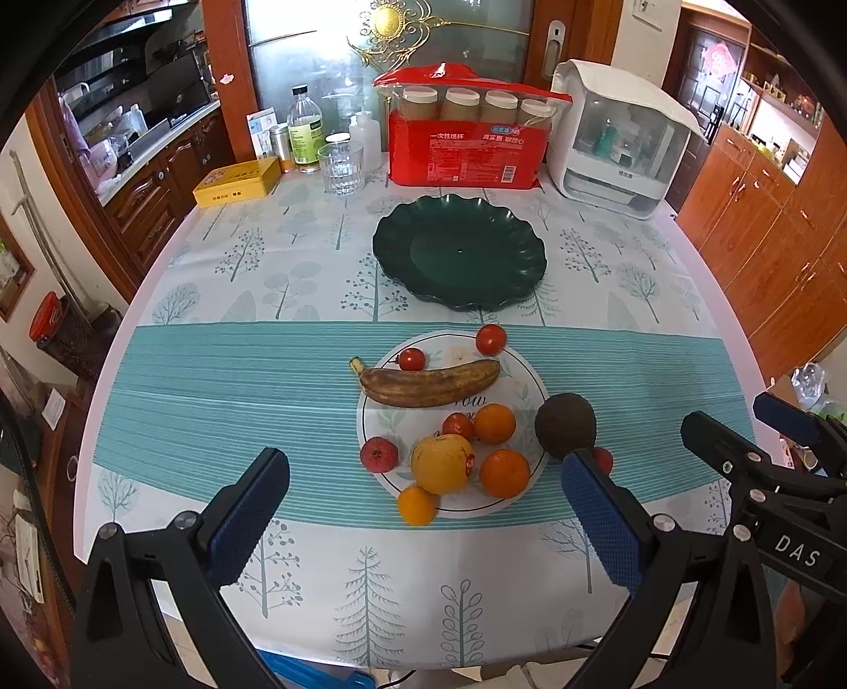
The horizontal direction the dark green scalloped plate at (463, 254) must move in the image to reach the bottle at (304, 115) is left.
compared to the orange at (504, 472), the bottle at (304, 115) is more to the left in this shot.
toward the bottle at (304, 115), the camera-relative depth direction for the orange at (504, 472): farther
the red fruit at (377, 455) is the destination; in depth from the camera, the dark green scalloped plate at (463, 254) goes closer
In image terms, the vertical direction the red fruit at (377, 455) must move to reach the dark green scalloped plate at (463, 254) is up.
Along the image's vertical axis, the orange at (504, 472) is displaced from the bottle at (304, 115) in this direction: down.
